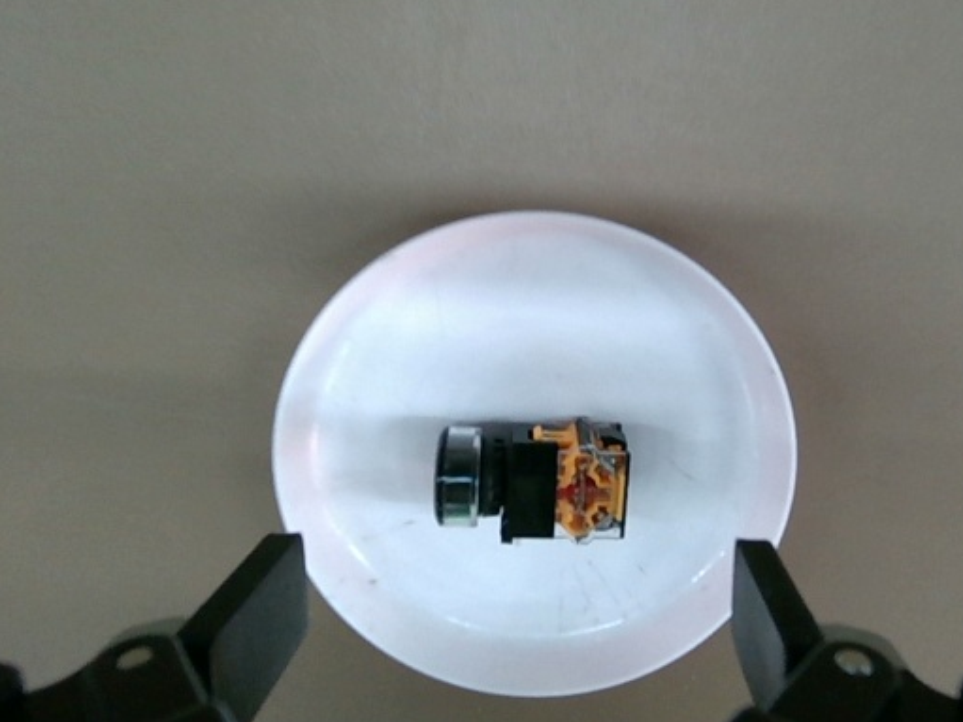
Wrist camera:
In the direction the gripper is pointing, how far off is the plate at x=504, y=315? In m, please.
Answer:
0.102 m
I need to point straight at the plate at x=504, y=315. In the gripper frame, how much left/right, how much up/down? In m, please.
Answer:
Left 0.013 m / up 0.039 m
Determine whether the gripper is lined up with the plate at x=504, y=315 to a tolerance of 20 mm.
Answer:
No
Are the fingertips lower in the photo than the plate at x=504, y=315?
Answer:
Yes
